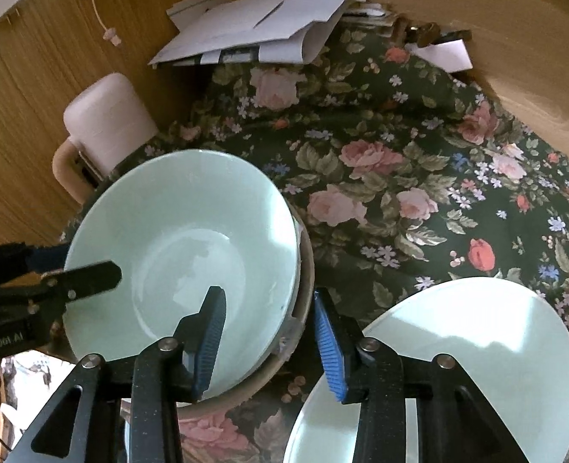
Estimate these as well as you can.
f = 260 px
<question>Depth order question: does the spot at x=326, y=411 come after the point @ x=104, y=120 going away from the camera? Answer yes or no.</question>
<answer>No</answer>
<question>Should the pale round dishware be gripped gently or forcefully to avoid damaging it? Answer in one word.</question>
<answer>Gently</answer>
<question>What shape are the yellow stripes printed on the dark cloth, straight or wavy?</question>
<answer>The dark cloth has no yellow stripes; it is printed with flowers and leaves.</answer>
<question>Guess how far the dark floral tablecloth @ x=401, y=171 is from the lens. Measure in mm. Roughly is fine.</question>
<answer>218 mm</answer>
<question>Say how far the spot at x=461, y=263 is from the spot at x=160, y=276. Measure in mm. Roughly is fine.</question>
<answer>212 mm</answer>
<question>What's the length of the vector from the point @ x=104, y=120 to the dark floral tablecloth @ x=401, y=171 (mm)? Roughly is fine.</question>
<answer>275 mm</answer>
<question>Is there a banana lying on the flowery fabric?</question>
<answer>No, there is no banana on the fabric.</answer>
